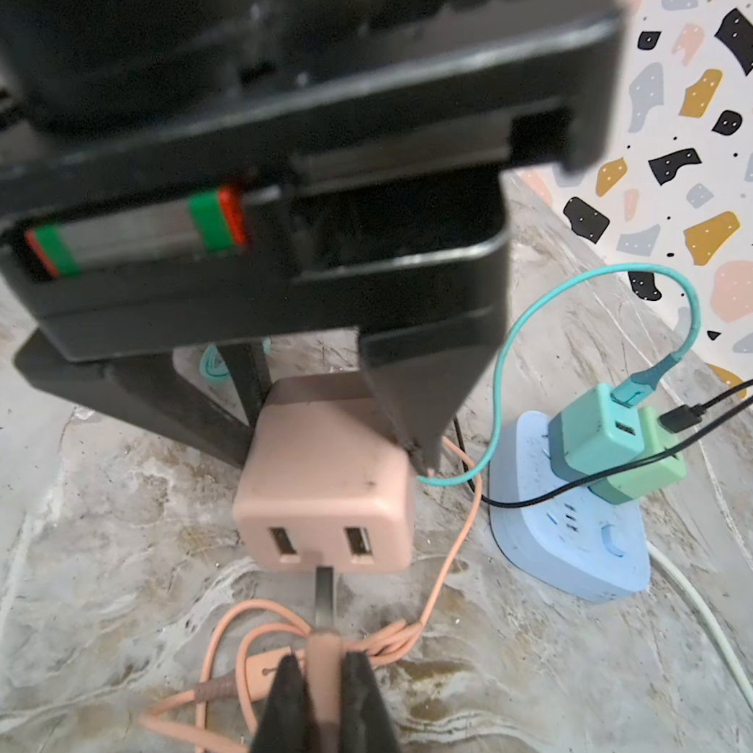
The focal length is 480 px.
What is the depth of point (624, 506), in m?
0.31
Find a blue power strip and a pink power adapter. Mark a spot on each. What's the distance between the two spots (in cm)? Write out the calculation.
Blue power strip: pixel (573, 540), depth ≈ 27.4 cm
Pink power adapter: pixel (323, 499), depth ≈ 10.5 cm
Offset in the image plane ≈ 15.0 cm
Depth offset = 27.4 - 10.5 = 16.9 cm
Distance = √(offset in the image plane² + depth offset²) = √(15.0² + 16.9²) = 22.6 cm
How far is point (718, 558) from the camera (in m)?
0.37
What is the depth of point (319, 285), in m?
0.06
